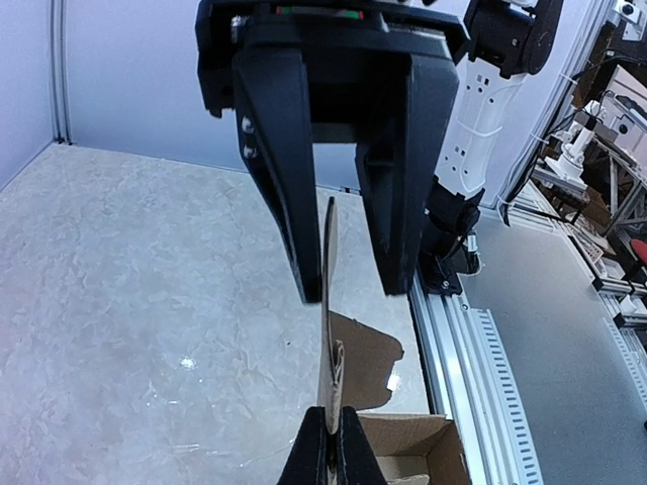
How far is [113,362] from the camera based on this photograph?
31.9 centimetres

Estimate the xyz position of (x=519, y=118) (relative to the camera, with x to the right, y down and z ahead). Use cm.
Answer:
(41.2, -26.4, 64.9)

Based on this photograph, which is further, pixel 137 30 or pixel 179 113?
pixel 179 113

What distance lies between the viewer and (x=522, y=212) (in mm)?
837

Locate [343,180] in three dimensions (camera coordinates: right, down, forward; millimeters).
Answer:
(39, -131, 737)

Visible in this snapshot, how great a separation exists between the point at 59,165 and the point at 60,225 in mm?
183

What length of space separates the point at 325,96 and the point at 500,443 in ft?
1.42

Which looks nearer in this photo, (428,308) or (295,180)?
(295,180)

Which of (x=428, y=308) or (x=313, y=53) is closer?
(x=313, y=53)

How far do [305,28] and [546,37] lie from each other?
1.198 ft

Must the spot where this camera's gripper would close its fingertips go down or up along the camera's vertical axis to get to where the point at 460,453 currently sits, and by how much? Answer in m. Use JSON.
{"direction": "down", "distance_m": 0.105}

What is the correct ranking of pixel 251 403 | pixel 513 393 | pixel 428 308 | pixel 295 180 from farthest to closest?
pixel 428 308, pixel 513 393, pixel 251 403, pixel 295 180

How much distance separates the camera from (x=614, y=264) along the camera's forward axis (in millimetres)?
2279

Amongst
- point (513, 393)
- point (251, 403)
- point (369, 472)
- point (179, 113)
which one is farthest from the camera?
point (179, 113)

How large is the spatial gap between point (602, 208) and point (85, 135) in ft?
12.29

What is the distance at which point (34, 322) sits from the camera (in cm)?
31.2

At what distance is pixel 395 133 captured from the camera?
108 millimetres

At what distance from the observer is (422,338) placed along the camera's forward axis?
1.509 ft

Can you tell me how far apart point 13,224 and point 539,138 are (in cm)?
99.3

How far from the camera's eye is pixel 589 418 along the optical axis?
0.39 m

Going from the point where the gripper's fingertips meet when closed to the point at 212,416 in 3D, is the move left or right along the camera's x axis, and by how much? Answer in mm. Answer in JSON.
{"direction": "left", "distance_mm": 111}

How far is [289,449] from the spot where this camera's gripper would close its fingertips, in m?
0.26

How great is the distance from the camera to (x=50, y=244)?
39.9 cm

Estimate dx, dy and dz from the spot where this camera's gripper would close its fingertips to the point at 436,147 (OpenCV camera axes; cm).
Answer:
(3.3, -8.1, 1.1)

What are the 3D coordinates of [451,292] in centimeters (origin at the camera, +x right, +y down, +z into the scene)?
(19.5, 7.6, 52.5)

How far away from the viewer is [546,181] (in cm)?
113.8

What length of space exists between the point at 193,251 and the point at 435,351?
0.35 metres
